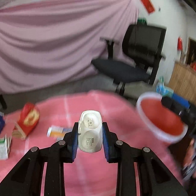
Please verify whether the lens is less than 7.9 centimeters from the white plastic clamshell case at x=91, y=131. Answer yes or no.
no
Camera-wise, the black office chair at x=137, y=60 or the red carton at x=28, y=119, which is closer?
the red carton
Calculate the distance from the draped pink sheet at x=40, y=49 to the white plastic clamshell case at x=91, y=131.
about 88.3 centimeters
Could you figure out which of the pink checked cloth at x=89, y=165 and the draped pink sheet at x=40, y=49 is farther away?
the draped pink sheet
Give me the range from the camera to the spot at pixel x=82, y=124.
about 10.8 centimeters
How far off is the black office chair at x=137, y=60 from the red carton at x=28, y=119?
about 96.1 centimeters
